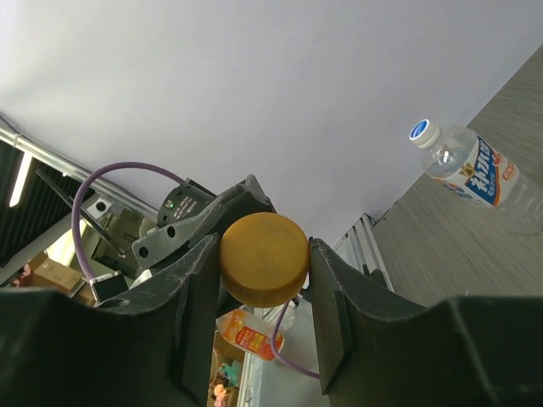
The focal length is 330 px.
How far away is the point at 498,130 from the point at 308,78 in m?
0.366

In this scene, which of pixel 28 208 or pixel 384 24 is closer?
pixel 384 24

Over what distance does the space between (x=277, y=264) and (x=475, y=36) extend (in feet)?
2.394

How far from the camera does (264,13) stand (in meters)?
0.647

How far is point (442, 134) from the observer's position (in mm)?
378

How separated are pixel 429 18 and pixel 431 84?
0.124 m

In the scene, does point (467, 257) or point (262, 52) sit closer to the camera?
point (467, 257)

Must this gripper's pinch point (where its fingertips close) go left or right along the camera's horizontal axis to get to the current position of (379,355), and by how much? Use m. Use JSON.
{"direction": "right", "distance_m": 0.020}

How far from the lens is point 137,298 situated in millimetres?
75

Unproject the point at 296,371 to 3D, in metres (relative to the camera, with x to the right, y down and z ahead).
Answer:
(0.052, 0.372, 0.727)

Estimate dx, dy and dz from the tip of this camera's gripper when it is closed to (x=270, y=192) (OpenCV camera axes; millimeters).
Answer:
(-4, -43, 673)

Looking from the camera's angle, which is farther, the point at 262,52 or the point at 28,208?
the point at 28,208

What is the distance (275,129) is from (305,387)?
0.549 metres

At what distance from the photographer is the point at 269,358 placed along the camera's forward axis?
82.6 cm

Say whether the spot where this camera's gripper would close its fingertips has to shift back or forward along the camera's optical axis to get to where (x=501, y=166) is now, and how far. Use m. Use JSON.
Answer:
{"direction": "forward", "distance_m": 0.226}

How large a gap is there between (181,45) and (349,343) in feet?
2.442

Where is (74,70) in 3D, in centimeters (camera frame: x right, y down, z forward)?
(-43.8, -29.2, 72.5)

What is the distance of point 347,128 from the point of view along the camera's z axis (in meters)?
0.739

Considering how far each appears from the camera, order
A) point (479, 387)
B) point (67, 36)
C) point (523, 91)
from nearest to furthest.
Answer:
point (479, 387) < point (523, 91) < point (67, 36)

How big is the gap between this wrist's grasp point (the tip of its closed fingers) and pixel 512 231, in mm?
431

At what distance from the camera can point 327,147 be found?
0.761 m

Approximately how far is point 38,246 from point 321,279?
4.610 m

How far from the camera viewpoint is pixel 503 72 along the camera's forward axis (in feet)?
2.156

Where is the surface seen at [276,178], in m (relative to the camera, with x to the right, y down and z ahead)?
(0.008, -0.059, 0.806)

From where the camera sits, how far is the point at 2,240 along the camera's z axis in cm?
332.1

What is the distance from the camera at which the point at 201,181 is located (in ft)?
2.699

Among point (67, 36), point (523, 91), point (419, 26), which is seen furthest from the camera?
point (67, 36)
